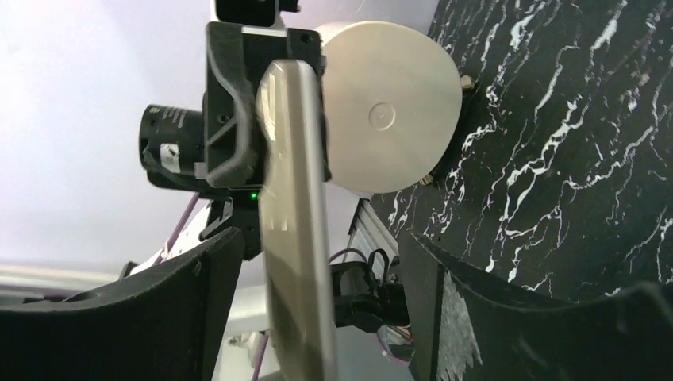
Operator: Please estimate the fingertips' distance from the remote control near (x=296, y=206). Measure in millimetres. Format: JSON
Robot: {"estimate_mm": 28}
